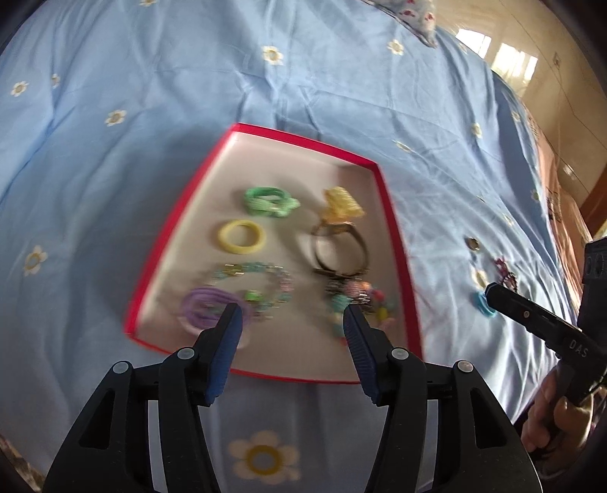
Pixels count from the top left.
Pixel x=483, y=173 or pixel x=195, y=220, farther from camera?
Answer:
Depth comparison of pixel x=483, y=173 and pixel x=195, y=220: the farther is pixel x=483, y=173.
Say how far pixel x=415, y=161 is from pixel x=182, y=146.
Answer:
The distance of pixel x=415, y=161 from pixel x=182, y=146 is about 40.6 cm.
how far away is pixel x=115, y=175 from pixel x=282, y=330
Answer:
The actual distance between pixel x=282, y=330 and pixel x=115, y=175 is close to 28.6 cm.
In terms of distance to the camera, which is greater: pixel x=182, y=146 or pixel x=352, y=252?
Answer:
Comparing pixel x=182, y=146 with pixel x=352, y=252, the object at greater depth is pixel x=182, y=146.
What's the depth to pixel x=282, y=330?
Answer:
The depth of pixel x=282, y=330 is 16.6 cm.
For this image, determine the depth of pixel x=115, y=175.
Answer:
Measured from the camera, pixel x=115, y=175 is 23.4 cm away.
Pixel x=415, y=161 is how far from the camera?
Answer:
In this image, the depth of pixel x=415, y=161 is roughly 38.1 cm.
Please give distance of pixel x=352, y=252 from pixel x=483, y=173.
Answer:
Between pixel x=352, y=252 and pixel x=483, y=173, the distance is 58.7 cm.
